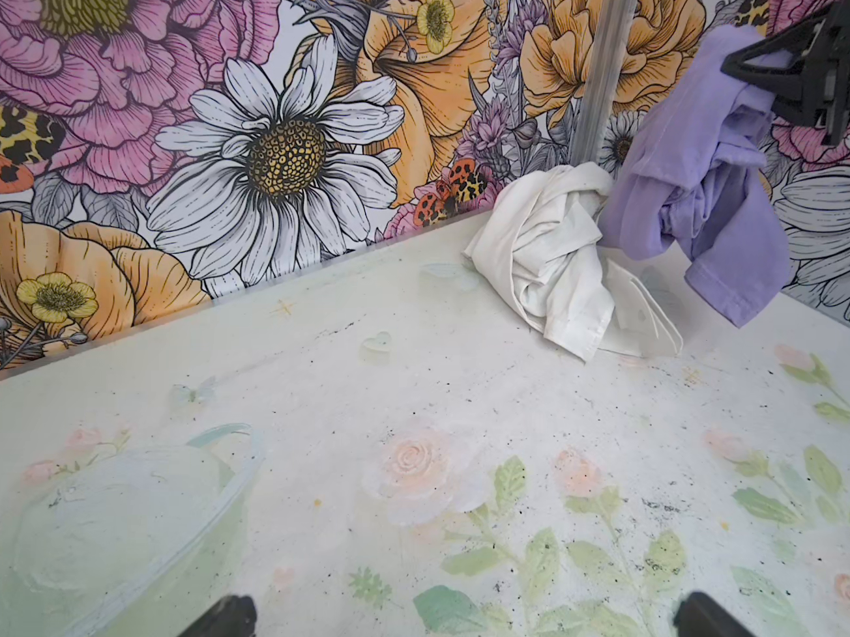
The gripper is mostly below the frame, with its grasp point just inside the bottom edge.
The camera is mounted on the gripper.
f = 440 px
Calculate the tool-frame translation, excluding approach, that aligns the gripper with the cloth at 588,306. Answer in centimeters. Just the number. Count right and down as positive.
(14.4, 7.3)
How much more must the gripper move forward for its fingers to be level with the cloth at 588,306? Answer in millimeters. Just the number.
415
